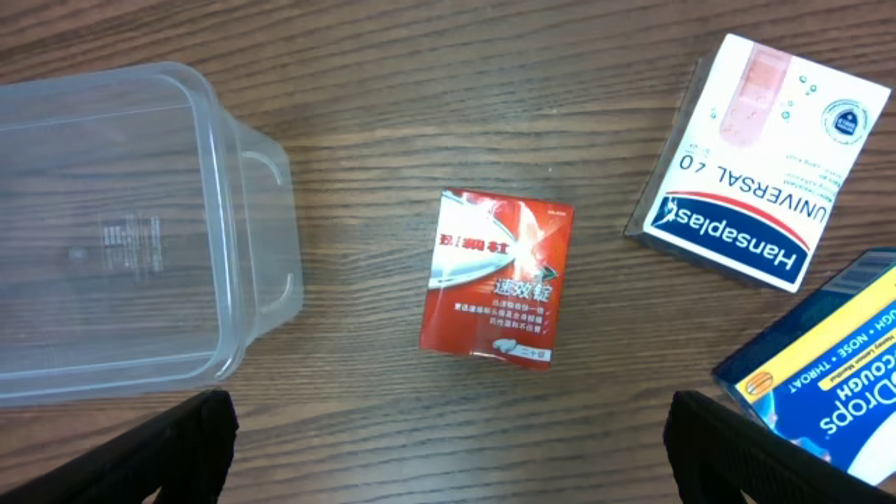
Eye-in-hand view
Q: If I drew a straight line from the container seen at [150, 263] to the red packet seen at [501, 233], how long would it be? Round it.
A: 23 cm
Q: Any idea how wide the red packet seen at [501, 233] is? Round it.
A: 7 cm
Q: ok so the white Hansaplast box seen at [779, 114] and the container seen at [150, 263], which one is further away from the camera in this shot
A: The container
